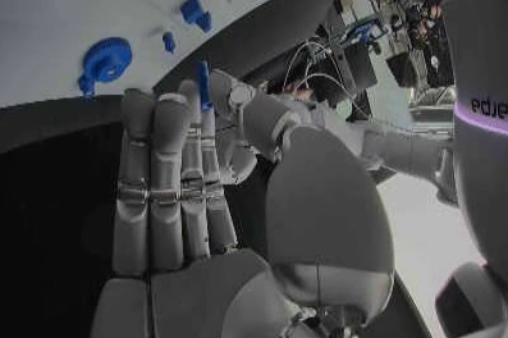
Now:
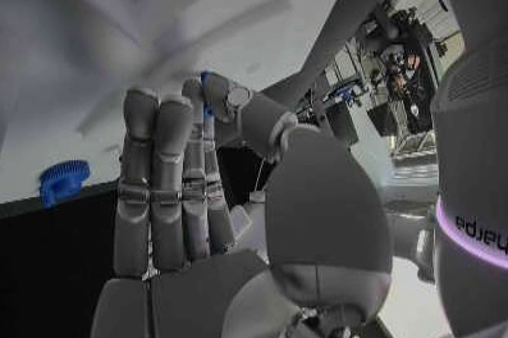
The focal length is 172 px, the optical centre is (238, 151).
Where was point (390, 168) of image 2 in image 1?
[409, 120]
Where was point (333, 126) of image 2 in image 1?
[352, 65]
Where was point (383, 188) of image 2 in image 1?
[400, 141]
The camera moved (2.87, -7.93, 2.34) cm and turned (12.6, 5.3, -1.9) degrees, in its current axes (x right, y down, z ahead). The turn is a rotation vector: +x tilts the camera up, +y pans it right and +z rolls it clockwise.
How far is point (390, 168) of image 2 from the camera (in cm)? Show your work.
Same point in image 1: (409, 120)
Lens distortion: too large to triangulate
Estimated depth ≈ 252.5 cm
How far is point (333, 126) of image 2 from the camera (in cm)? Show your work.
Same point in image 1: (352, 65)
Lens distortion: too large to triangulate
Estimated depth ≈ 118.6 cm
